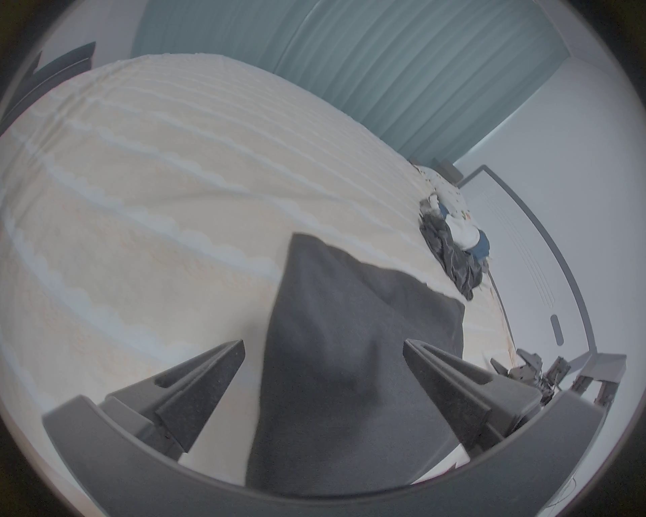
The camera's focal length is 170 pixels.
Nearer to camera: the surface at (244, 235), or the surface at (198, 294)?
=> the surface at (198, 294)
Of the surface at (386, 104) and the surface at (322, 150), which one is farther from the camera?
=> the surface at (386, 104)
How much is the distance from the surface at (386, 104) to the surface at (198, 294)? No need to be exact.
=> 163 centimetres
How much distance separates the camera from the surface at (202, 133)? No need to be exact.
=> 17 centimetres
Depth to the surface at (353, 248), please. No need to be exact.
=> 21 centimetres
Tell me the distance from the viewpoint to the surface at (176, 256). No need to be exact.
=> 10 centimetres
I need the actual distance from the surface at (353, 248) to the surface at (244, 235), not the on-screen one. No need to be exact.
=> 13 centimetres
